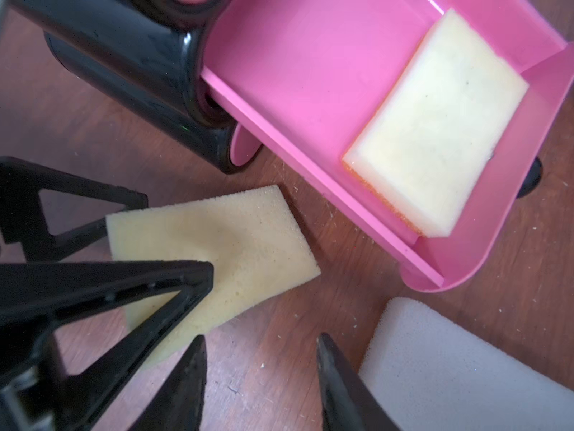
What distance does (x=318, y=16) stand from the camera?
0.157 metres

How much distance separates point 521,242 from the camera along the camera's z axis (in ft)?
0.636

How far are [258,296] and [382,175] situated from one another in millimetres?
101

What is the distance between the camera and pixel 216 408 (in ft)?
0.519

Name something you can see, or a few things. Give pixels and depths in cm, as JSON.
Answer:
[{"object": "white sponge", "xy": [453, 358], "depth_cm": 15.2}, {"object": "pale yellow sponge", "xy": [442, 123], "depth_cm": 15.3}]

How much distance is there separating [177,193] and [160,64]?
0.111 meters

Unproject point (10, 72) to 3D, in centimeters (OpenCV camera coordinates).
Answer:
(-30.1, -14.6, 23.0)

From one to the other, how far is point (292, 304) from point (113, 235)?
122mm

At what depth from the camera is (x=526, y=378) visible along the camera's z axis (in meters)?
0.153

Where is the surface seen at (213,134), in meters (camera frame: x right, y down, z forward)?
(-0.047, -0.048, 0.149)

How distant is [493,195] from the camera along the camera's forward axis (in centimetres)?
14.0

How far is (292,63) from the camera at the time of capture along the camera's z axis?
0.488 feet

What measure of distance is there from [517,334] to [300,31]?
0.234 m

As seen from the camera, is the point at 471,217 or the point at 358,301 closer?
the point at 471,217

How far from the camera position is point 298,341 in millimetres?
170

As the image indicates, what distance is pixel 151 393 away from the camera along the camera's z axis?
15.9 cm

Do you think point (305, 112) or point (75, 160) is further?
point (75, 160)

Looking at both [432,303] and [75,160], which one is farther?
[75,160]
